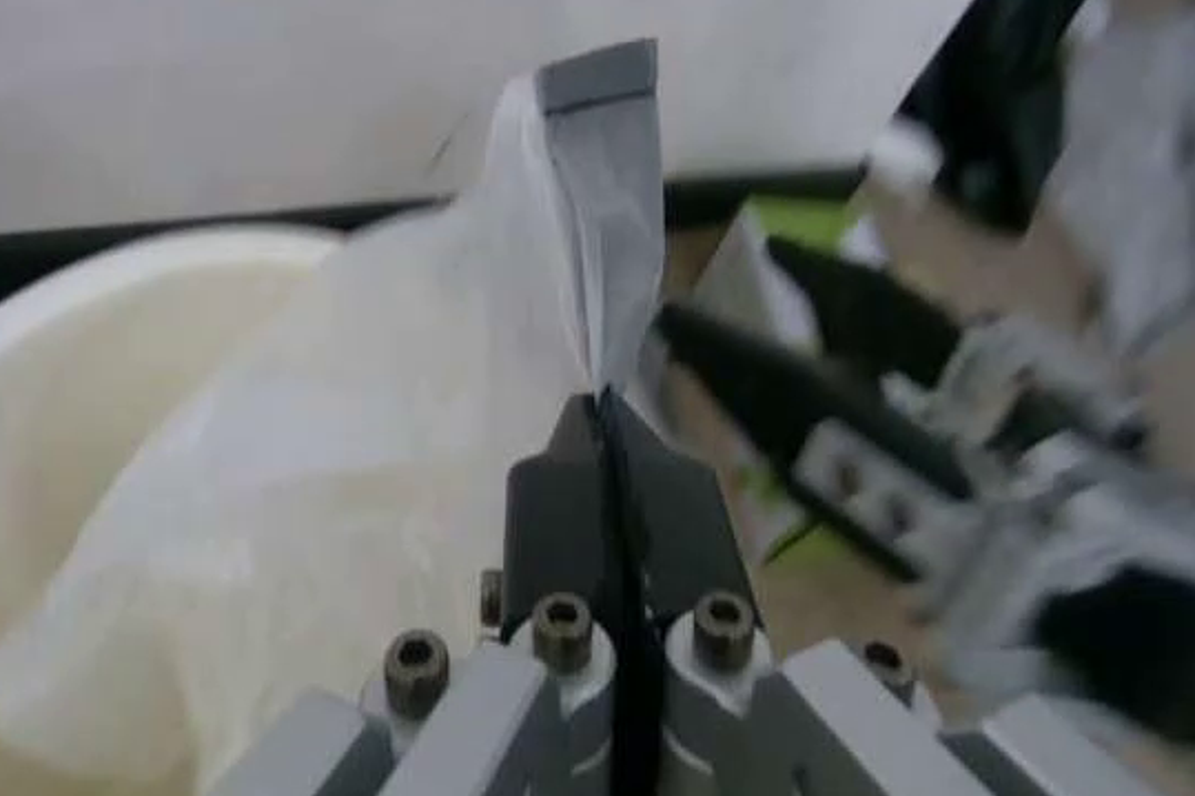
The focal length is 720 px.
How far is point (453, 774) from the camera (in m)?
0.07
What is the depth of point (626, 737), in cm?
10.2
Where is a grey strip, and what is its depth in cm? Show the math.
Location: (604, 87)
Edge pixels: (537, 90), (657, 67)
Size in the image = sqrt((657 - 537)**2 + (90 - 67)**2) = 122 px
Actual size ~ 2.8 cm
Distance = focal length * actual size / size in the image = 720 * 2.8 / 122 = 16.5 cm
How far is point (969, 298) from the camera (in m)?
0.82
